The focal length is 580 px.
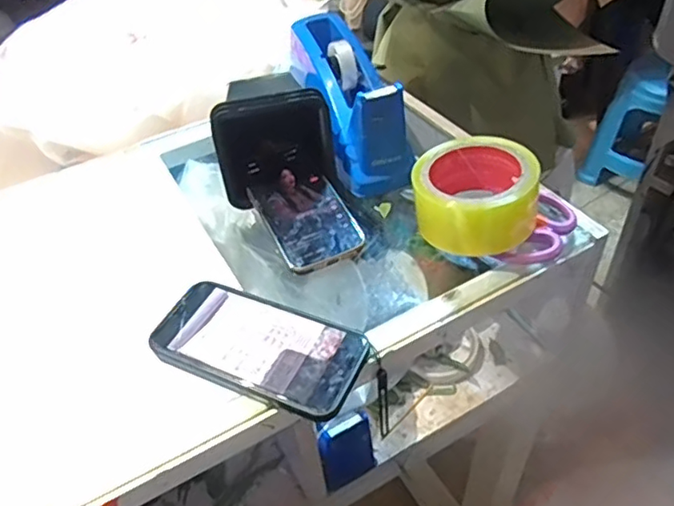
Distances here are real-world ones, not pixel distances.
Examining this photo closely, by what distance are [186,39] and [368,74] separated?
20.84 inches

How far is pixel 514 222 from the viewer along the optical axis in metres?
0.47

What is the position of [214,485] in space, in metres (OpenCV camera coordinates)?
(-0.113, 0.215, 0.534)

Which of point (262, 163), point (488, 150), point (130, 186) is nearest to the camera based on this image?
point (488, 150)

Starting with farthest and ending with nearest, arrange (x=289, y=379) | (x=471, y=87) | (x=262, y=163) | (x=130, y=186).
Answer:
(x=471, y=87), (x=130, y=186), (x=262, y=163), (x=289, y=379)

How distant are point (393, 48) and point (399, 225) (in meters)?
0.36

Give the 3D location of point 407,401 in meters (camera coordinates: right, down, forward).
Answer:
(0.072, 0.151, 0.586)

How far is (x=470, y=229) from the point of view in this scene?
468mm

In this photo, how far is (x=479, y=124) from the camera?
0.80 metres

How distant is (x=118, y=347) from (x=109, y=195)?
210 mm

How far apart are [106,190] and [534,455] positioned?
2.487ft

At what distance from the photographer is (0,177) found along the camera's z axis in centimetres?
113.2

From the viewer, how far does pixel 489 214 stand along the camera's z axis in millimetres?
458

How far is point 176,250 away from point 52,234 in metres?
0.17

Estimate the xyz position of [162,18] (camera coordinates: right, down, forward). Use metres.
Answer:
(-0.298, -0.402, 0.988)

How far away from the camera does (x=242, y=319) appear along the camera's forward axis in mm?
454

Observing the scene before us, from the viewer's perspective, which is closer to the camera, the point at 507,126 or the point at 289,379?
the point at 289,379

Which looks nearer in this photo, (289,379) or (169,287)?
(289,379)

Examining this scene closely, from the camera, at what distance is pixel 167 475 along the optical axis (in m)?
0.39

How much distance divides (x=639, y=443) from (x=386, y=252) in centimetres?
57.1

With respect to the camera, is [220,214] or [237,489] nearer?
[237,489]

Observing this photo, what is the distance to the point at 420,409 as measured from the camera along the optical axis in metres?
0.58

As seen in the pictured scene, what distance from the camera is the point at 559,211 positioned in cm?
51.7
